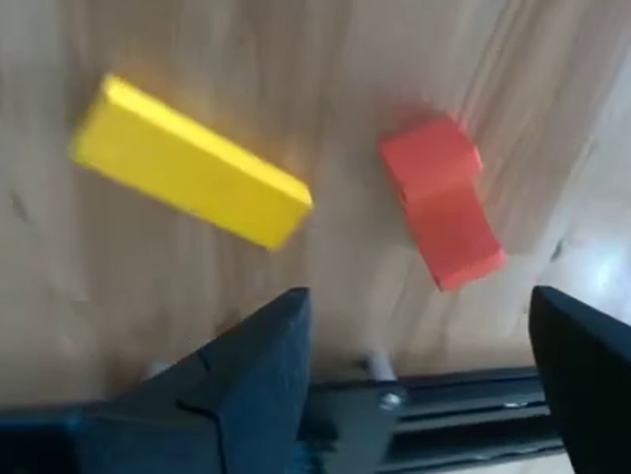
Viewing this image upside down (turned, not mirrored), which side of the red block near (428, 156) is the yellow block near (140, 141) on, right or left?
Right.
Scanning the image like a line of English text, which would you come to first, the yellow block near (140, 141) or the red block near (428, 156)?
The yellow block.
